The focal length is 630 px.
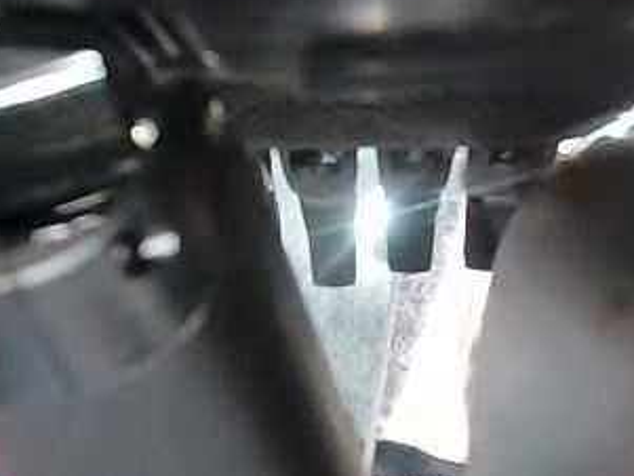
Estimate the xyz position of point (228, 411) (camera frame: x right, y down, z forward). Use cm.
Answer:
(-0.9, 1.8, 6.4)

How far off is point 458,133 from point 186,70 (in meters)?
0.028

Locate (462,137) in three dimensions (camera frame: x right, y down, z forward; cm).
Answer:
(1.5, -1.1, 6.9)

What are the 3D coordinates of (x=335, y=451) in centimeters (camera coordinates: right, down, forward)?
(0.2, 2.7, 7.7)

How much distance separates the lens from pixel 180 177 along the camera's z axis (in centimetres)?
5.9

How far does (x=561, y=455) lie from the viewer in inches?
5.57

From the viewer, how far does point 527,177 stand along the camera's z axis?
0.354 feet

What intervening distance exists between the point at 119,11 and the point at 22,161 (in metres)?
0.015

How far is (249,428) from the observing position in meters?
0.067

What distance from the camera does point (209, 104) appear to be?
0.062 meters

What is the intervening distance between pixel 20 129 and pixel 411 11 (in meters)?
0.033

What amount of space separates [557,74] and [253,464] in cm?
5.0

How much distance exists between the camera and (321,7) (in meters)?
0.053

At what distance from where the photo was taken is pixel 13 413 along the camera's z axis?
0.061m

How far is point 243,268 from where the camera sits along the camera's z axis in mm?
63

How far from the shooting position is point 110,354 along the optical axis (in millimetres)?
58
